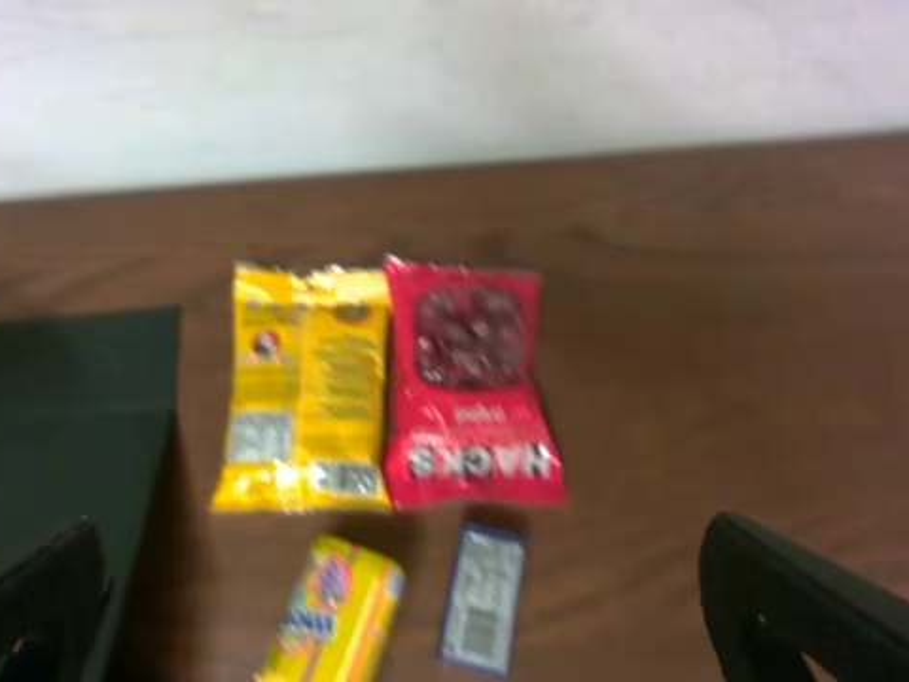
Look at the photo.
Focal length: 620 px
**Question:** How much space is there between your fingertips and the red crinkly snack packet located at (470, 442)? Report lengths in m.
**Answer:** 0.295 metres

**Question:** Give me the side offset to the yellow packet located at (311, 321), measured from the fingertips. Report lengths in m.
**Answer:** left by 0.057 metres

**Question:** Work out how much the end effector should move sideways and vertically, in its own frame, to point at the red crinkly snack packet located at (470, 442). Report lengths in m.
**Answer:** right by 0.047 metres and down by 0.148 metres

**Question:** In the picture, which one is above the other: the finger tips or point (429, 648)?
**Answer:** the finger tips

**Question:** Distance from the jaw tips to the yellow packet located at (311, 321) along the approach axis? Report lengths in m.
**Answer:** 0.313 metres

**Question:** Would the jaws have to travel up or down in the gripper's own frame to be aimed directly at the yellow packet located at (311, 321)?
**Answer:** down

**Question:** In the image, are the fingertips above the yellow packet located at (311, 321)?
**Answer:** no

